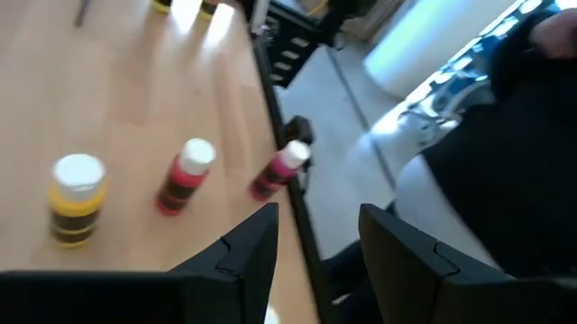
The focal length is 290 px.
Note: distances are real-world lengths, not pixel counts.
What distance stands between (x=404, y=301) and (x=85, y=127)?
1.170 feet

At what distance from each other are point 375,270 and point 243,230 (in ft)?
0.140

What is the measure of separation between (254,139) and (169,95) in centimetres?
13.6

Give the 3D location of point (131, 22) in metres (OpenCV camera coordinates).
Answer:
(-0.247, -0.222, 0.447)

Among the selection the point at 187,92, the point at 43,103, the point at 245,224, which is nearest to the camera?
the point at 245,224

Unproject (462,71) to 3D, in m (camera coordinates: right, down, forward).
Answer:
(1.827, -1.001, 3.093)

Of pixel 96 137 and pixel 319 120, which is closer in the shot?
pixel 96 137

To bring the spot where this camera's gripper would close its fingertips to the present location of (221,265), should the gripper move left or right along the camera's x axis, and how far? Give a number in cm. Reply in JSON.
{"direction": "left", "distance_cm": 2.5}

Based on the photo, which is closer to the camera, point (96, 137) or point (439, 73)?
point (96, 137)

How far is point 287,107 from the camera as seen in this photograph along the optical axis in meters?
2.079

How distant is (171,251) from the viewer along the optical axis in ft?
0.957

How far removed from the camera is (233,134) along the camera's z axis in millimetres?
433

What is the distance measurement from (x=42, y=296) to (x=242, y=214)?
1.092 feet

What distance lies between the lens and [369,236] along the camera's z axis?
0.094 m

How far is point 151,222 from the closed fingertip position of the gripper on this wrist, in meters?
0.245

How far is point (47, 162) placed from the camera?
0.274 m

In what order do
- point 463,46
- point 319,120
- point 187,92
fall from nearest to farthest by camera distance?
point 187,92 < point 319,120 < point 463,46

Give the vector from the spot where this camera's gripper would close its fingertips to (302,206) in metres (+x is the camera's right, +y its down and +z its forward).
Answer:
(0.006, 0.041, 0.315)

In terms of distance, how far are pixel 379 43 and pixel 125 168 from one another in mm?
3761

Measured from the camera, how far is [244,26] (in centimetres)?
64.5

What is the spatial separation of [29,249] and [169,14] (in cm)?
43.7

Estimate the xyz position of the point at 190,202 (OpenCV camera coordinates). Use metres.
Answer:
(-0.115, 0.043, 0.332)

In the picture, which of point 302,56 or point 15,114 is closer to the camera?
point 15,114

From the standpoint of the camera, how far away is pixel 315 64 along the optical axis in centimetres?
276.5

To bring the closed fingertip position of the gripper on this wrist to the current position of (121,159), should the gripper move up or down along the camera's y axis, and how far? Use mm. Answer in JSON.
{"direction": "up", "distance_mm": 25}

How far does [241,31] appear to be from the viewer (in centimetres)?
62.3

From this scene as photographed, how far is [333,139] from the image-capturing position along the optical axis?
2.182 metres
